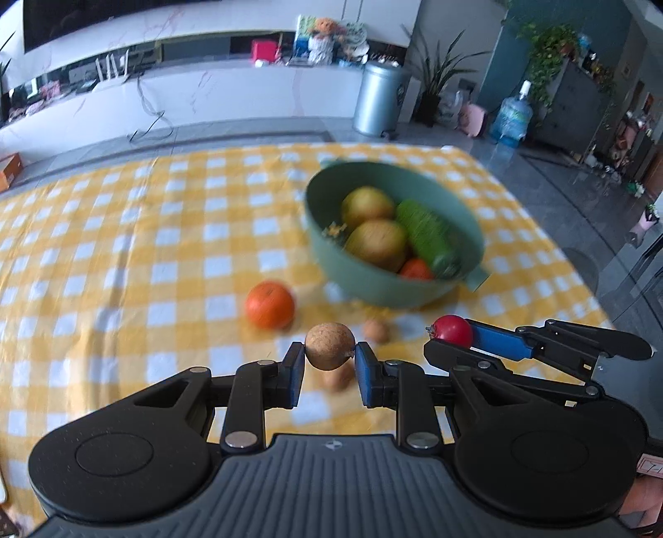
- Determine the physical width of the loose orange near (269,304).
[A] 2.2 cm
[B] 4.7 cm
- B
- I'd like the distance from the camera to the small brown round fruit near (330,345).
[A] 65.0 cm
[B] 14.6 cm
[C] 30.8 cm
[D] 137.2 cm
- B
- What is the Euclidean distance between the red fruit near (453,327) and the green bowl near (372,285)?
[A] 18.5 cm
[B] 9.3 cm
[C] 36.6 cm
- B
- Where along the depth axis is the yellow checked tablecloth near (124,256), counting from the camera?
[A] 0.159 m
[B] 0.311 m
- B
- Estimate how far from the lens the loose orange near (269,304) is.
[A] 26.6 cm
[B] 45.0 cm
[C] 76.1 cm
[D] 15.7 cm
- A
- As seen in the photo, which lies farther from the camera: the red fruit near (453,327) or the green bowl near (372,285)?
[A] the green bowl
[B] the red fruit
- A
